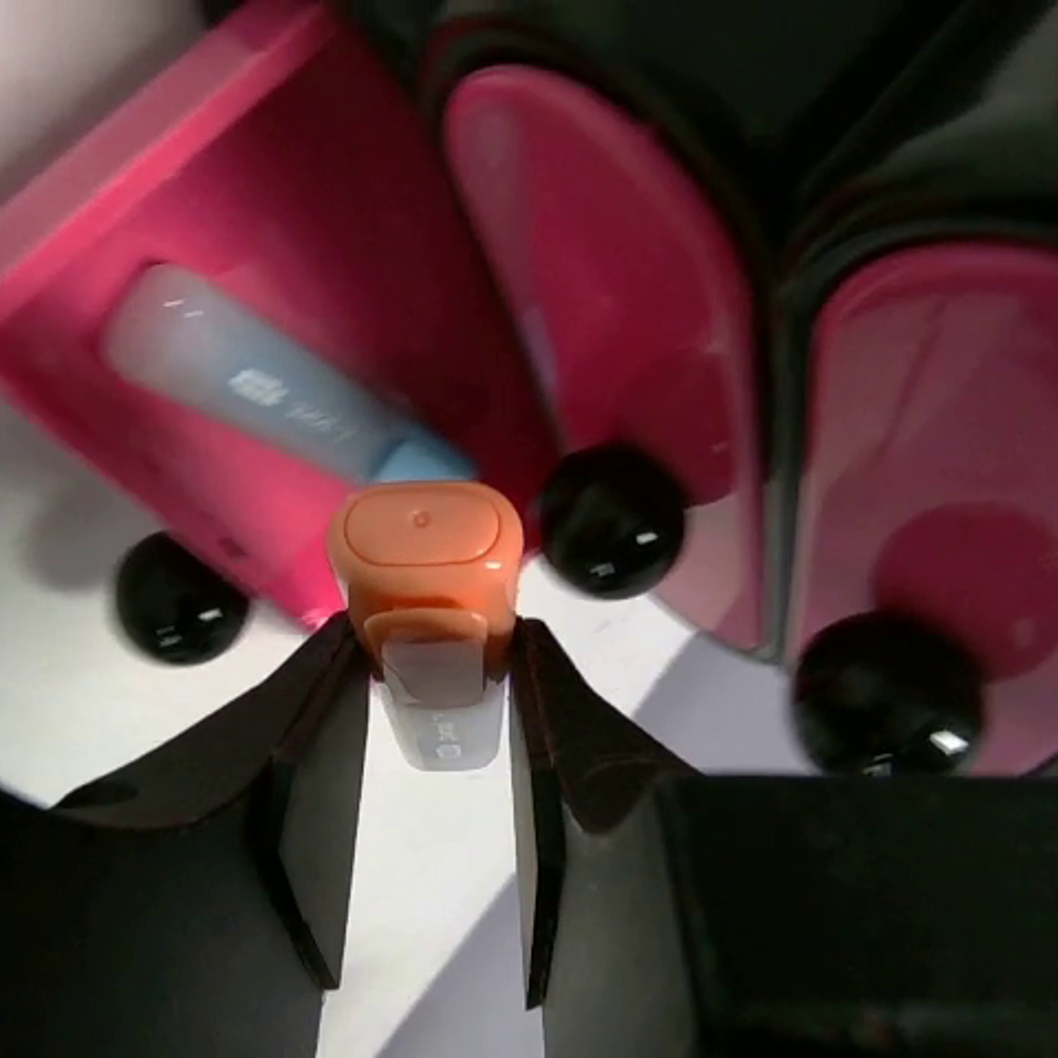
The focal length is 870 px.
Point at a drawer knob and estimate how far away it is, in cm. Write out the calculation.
Pixel: (609, 523)
Opposite edges: (569, 585), (653, 459)
Apparent size = √((653 − 569)² + (585 − 459)²) = 151 px
True size ≈ 2.9 cm
Distance = focal length × true size / apparent size = 870 × 2.9 / 151 = 16.7 cm
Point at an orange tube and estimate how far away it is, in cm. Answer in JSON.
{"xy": [424, 560], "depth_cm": 11.2}
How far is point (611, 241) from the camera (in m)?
0.113
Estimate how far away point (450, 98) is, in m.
0.114
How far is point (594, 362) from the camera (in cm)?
14.5
